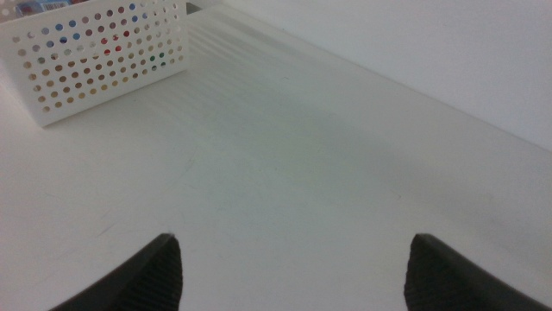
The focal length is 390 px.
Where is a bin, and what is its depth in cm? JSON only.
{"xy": [96, 60], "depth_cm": 51.9}
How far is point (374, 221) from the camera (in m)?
0.429
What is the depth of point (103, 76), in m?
0.548
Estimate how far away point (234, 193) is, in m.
0.455
